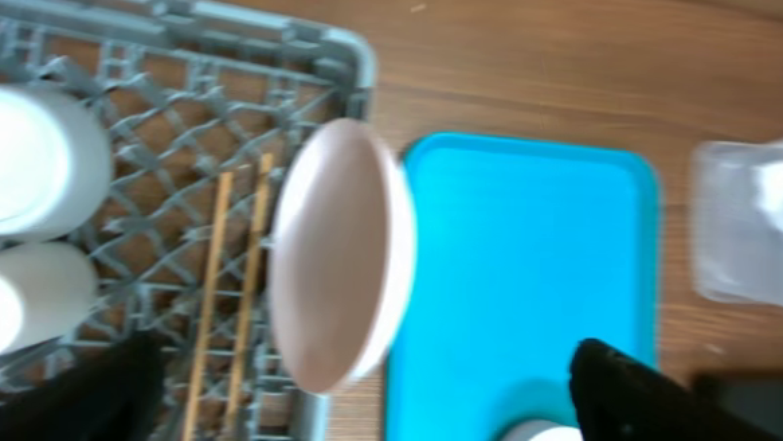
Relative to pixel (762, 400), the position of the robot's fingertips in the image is higher.
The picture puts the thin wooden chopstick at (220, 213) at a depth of 38.2 cm.
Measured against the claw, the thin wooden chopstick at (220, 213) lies left.
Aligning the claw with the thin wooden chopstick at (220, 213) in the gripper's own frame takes 13.0 cm to the left and 10.6 cm down.
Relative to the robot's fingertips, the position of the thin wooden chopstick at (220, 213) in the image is higher.
